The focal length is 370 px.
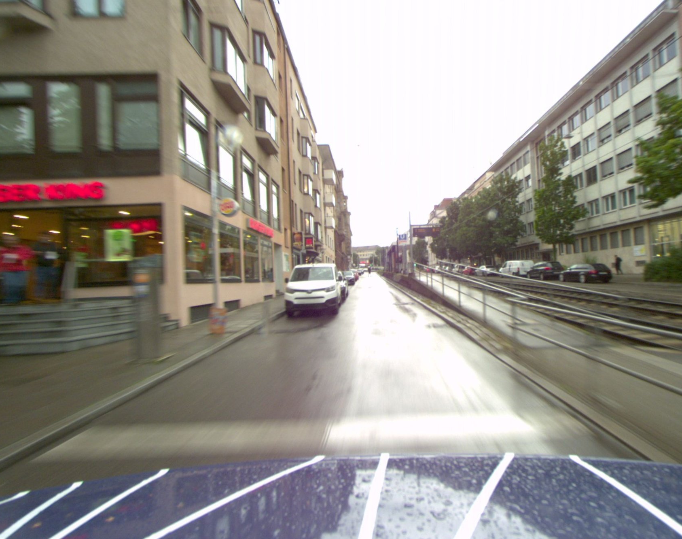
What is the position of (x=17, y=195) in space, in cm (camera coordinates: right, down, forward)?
(-817, -190, 1060)

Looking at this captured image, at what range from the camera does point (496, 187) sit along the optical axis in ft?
155

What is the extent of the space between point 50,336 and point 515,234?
45193 mm

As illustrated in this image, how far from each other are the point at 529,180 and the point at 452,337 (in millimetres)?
45962

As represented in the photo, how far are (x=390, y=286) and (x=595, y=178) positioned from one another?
22.1 metres

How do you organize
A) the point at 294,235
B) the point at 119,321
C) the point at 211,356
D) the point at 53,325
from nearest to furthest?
the point at 211,356 < the point at 53,325 < the point at 119,321 < the point at 294,235

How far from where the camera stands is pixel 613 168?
29.0 m

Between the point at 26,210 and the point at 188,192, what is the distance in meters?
3.85

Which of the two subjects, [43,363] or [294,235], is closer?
[43,363]

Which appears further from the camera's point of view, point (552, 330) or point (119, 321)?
point (119, 321)

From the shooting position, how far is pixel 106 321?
9.31m

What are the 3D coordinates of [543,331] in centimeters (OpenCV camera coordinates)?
(450, 137, 761)

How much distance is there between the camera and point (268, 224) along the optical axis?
20.0 metres

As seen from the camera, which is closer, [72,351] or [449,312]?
[72,351]

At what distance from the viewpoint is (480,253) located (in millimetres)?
61424

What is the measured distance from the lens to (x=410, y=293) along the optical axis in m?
19.5

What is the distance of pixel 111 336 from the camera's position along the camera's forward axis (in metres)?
8.82

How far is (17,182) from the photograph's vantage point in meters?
10.8

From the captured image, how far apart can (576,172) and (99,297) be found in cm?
3983

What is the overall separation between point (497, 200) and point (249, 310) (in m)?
38.5

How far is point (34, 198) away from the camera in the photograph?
10555mm

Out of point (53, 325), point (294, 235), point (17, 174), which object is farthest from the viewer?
point (294, 235)

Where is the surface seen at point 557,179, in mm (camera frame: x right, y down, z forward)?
(20798, -8531, 32771)
